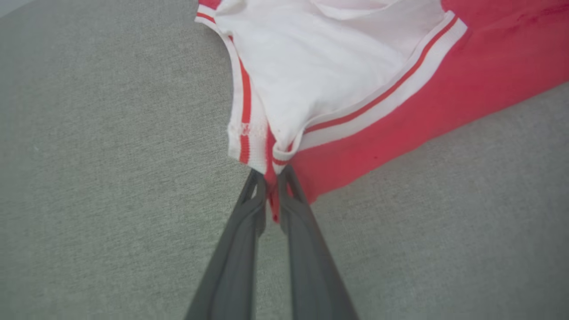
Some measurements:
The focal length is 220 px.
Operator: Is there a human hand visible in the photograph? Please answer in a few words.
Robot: No, none is visible.
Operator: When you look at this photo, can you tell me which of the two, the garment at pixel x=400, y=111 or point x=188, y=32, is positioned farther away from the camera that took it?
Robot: point x=188, y=32
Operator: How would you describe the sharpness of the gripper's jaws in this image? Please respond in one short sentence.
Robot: The gripper's jaws appear somewhat blurred, particularly toward the bottom edge of the image.
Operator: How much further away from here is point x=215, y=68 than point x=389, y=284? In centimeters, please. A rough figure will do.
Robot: 5
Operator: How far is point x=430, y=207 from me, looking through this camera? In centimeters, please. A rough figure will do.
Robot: 14
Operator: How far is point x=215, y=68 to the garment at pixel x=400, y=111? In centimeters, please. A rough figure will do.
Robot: 14
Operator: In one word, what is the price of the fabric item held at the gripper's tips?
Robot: Unknown
